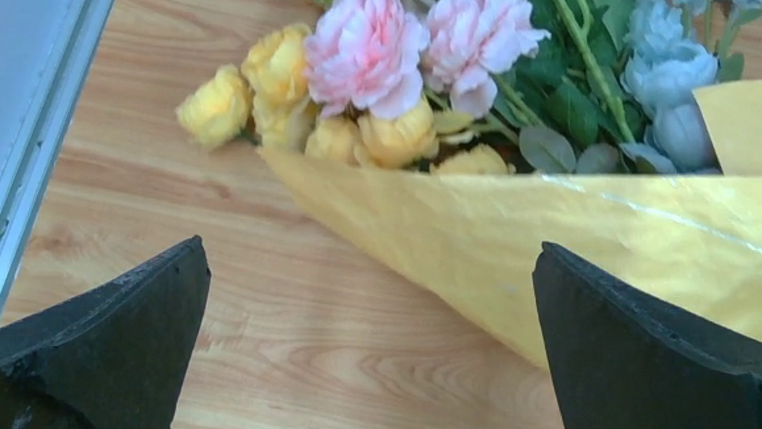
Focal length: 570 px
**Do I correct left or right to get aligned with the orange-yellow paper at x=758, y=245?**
I'd say right.

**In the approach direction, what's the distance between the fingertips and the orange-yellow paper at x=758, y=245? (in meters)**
Around 0.041 m to go.

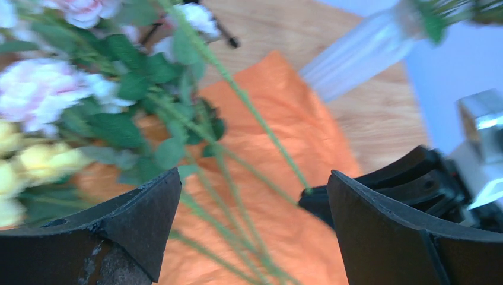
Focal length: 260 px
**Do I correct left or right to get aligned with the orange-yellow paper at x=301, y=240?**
I'd say right.

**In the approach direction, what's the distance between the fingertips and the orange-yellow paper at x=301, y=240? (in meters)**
Around 0.061 m to go.

